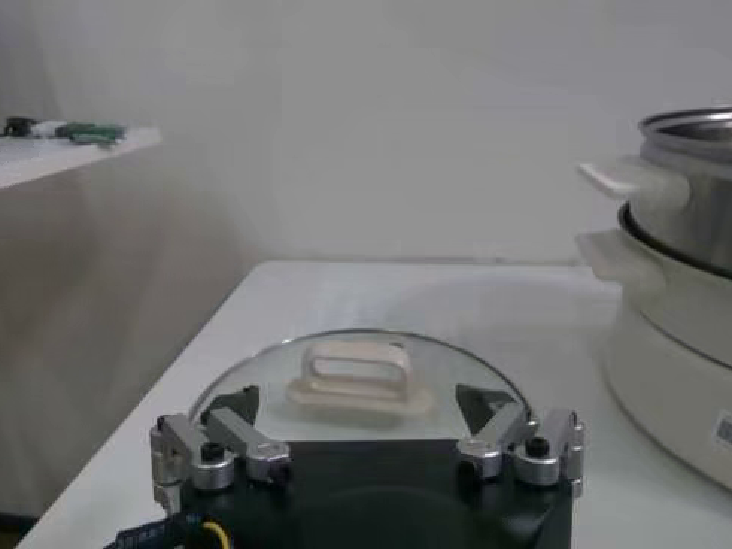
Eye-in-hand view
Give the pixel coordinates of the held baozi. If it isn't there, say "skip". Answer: skip
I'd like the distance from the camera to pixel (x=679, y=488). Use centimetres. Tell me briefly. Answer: The depth is 33.8 cm.
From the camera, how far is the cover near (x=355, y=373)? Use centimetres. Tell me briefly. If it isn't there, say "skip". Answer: Maybe 38.3 cm.
